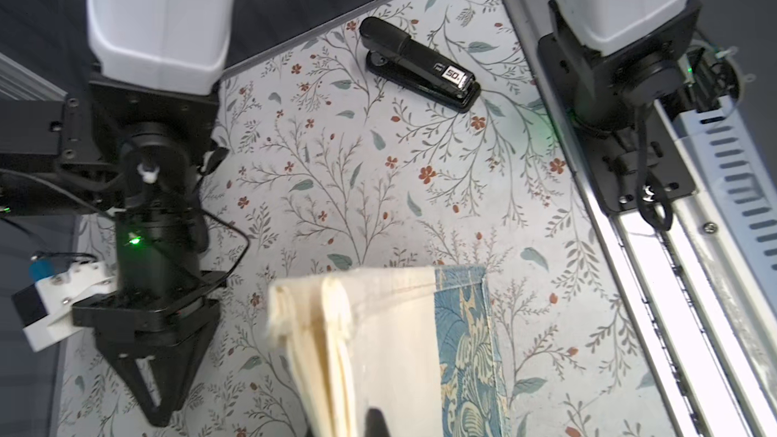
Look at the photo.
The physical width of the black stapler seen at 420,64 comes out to 5.6 cm.
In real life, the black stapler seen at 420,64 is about 15.3 cm long.
